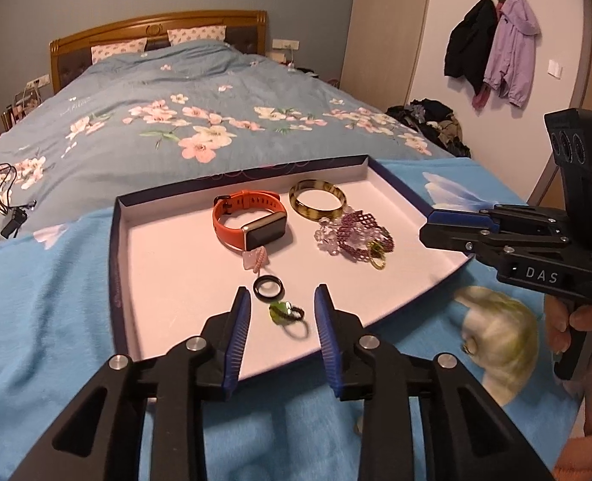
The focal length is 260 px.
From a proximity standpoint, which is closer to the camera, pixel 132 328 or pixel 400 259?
pixel 132 328

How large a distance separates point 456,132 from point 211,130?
1557 mm

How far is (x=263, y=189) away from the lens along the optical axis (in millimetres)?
271

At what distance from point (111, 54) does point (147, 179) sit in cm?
172.8

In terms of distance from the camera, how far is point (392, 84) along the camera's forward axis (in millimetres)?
1763

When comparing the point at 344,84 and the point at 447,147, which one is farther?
the point at 344,84

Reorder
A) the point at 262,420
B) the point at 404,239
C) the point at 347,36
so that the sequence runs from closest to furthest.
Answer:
the point at 262,420 < the point at 404,239 < the point at 347,36

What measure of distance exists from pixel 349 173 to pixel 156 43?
6.426 feet

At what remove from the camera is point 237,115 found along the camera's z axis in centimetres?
71.1

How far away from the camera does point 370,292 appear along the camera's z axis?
0.206m

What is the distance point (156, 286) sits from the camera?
0.180 m

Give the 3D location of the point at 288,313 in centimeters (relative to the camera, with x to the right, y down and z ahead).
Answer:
(-0.5, 5.0, 17.6)

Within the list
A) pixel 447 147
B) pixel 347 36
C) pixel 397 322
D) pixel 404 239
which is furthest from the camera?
pixel 347 36

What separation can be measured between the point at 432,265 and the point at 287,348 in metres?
0.165

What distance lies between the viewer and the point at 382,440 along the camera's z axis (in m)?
0.044

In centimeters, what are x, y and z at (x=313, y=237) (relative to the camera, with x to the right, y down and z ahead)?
(1.7, -0.3, 24.2)

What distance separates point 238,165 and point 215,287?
1.004 feet

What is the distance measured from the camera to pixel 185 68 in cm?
118.5

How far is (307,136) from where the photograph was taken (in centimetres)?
59.4

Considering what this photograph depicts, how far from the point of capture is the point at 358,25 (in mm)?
1787

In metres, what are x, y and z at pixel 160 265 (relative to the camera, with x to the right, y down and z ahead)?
(-0.110, 0.022, 0.194)

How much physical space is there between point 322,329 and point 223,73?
1497 mm

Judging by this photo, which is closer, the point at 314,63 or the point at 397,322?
the point at 397,322
